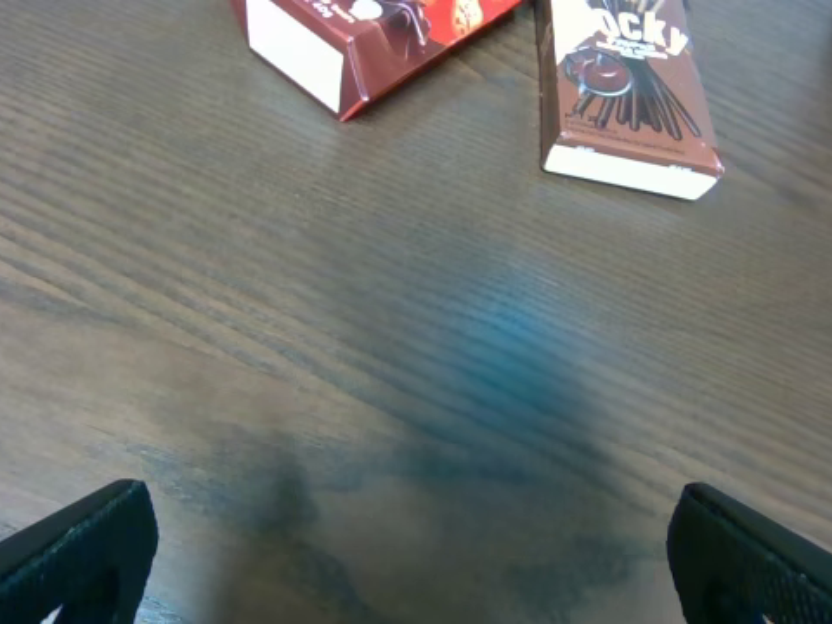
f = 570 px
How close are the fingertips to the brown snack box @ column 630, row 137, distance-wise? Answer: 0.203 metres
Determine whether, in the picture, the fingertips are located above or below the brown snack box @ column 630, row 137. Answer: below
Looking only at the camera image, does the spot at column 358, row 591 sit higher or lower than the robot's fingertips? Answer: lower
